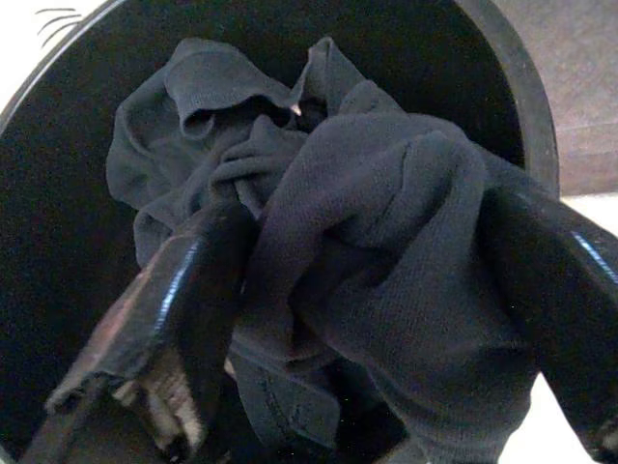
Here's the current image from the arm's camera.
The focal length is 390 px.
Which is farther from the spot the photo was taken from, the spot at (10,129) or the spot at (209,216)? -> the spot at (10,129)
How far back from the lens is the spot at (12,191)? Give it in centimetres. -> 24.3 cm
Tell me if the spot at (355,300) is nearer to the camera than 16 cm. Return a boolean. -> true
What's the camera depth reading for the spot at (351,37)? Give it in centimetres. -> 23.8 cm
Please tell me the depth of the spot at (42,121) as seen from the camera. Give it in centimetres. -> 24.5 cm
How far away does the spot at (504,303) sit from the point where this was shot? Give it in centimetres. -> 8.6 cm
